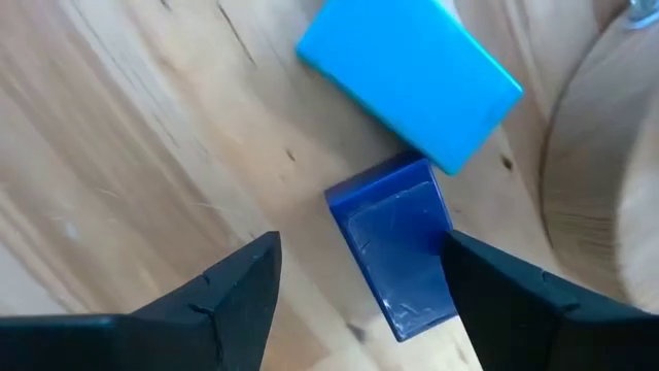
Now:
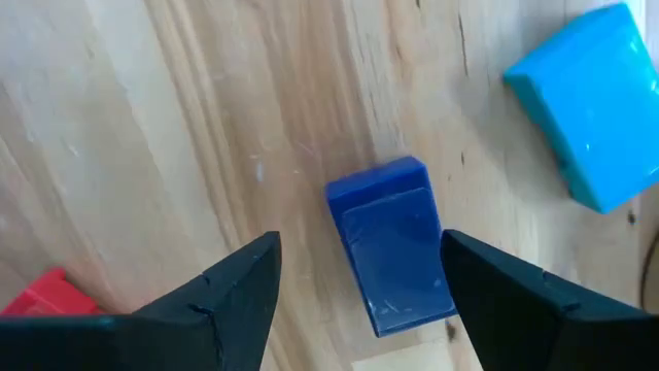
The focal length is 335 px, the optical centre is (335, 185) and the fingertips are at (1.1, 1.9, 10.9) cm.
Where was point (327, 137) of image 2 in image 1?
[129, 174]
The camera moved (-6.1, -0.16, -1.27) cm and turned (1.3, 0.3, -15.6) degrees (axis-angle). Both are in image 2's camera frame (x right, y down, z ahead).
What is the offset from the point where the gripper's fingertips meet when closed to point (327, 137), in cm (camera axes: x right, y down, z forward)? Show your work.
Match in image 1: (129, 174)
Lens distortion: small
With the camera's turn undone = (129, 174) rotated by (-1.3, -0.3, 15.6) degrees = (137, 126)
Parallax in x = 137 - 327 = -190 px
Pixels from centre = 137 - 335 = -198 px
Depth = (focal length * move right - pixels from centre * move ahead) / parallax = (335 * (-6.1) - (-198) * (-1.27)) / (-190) = (-2043.5 - 251.46) / (-190) = -2294.96 / (-190) = 12.1 cm
Right of the camera = (x - centre x) * depth / focal length = (327 - 335) * 12.1 / 335 = -0.3 cm
Down from the camera = (y - centre y) * depth / focal length = (137 - 185) * 12.1 / 335 = -1.7 cm
Offset = (right, down, depth) - fingertips = (-0.3, -1.7, 12.1) - (1.1, 1.9, 10.9) = (-1.4, -3.6, 1.2) cm
If I closed now, would that point be between the fingertips? no
